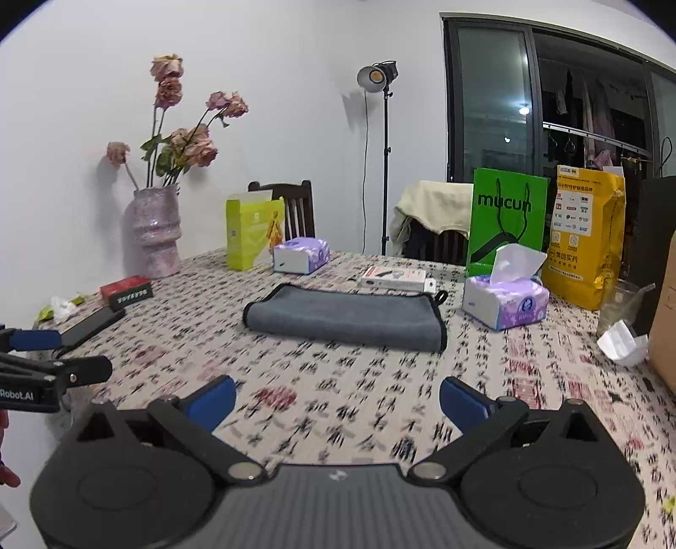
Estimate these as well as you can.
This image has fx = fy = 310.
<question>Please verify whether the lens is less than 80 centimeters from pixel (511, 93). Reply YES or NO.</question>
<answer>NO</answer>
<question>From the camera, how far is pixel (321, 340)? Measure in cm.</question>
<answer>44.2 centimeters</answer>
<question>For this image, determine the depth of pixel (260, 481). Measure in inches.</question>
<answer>2.1 inches</answer>
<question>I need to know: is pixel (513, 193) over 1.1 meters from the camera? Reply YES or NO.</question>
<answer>NO</answer>
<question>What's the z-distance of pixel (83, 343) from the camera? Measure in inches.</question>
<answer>15.7 inches</answer>
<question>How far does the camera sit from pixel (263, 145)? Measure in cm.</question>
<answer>115.3 centimeters</answer>
